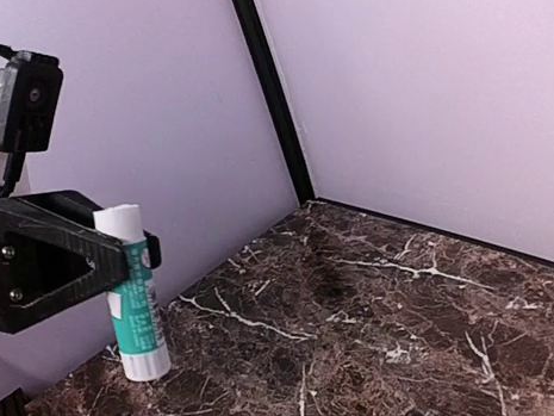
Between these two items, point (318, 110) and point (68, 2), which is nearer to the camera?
point (68, 2)

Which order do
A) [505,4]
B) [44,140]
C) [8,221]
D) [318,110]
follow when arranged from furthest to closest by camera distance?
[318,110]
[505,4]
[44,140]
[8,221]

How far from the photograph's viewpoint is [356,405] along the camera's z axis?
422 mm

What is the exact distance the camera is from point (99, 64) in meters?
0.60

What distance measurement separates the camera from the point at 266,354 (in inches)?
21.01

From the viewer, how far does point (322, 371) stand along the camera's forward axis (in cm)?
48.2

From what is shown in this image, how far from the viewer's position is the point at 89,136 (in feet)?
2.00

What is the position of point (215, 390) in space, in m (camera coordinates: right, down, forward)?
(-0.081, 0.241, 0.500)

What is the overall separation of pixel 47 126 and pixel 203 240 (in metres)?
0.59

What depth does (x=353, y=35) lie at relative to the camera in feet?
2.02

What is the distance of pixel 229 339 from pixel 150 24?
0.54m

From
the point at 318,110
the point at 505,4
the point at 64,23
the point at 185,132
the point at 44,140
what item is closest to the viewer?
the point at 44,140

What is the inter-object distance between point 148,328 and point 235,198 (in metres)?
0.65

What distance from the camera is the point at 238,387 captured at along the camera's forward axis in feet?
1.62

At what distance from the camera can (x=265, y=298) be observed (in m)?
0.64

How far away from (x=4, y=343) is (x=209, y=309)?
0.37 meters

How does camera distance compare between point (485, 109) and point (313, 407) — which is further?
point (485, 109)

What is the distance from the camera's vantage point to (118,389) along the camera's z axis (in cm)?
54.3

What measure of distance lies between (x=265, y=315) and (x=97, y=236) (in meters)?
0.47

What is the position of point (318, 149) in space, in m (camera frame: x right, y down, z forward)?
(0.086, -0.120, 0.831)

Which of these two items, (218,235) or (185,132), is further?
(218,235)

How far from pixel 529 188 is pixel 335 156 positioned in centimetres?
38.8

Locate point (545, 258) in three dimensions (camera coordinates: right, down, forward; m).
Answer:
(0.413, 0.072, 0.533)
